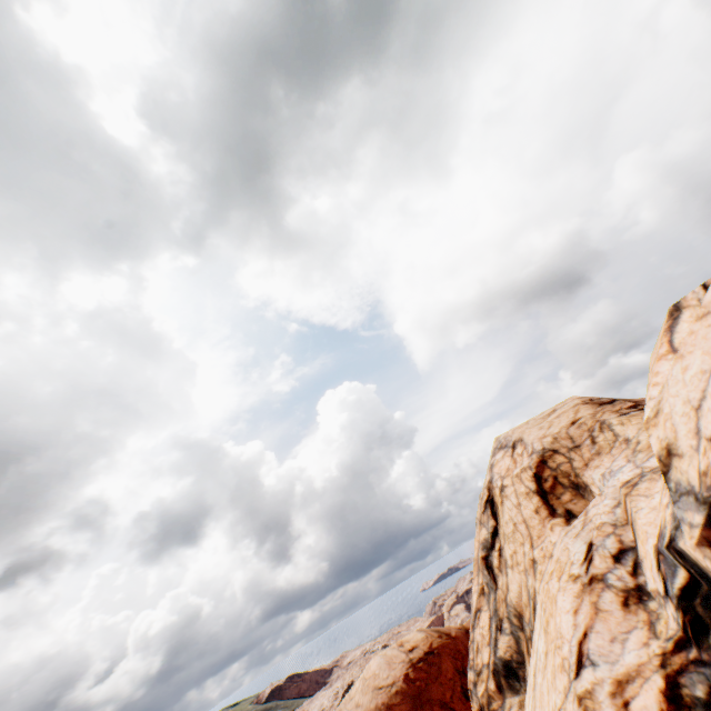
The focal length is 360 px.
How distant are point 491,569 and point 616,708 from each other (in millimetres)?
9338

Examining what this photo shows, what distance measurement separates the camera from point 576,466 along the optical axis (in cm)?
1241

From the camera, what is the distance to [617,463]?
10.6 m

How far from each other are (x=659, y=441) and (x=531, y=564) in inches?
327

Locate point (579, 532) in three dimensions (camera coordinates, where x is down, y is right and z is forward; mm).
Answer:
(5167, 6528, 10367)

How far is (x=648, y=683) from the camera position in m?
6.42

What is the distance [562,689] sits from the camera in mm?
7930

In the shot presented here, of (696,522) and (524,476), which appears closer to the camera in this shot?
(696,522)

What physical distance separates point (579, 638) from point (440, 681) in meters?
15.3

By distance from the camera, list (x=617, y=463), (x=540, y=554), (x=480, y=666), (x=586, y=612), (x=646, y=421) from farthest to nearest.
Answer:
(x=480, y=666) → (x=540, y=554) → (x=617, y=463) → (x=586, y=612) → (x=646, y=421)

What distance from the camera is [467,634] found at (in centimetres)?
2175

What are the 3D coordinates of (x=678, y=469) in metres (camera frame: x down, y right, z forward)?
(2.00, 5.66, 6.23)

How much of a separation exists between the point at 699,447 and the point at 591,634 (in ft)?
16.7

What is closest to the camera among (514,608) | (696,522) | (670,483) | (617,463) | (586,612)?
(696,522)

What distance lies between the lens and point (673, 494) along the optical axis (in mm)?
6383

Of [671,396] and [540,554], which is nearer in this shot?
[671,396]

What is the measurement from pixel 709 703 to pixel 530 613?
7581mm

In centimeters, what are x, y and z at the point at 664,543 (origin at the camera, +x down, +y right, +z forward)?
(373, 614, 705)

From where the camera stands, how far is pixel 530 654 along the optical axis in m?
12.4

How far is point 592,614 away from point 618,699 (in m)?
1.66

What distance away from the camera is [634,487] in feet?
30.4

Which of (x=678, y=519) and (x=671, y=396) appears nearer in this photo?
(x=671, y=396)

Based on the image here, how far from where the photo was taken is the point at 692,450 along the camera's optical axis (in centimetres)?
588
